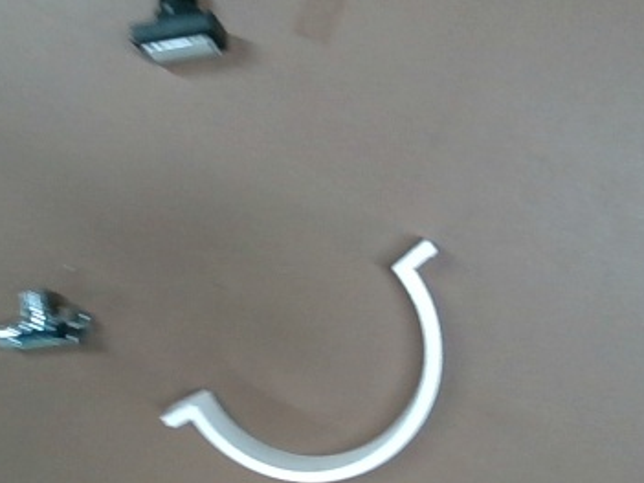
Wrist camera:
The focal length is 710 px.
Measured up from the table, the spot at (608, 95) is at 0.0 centimetres.
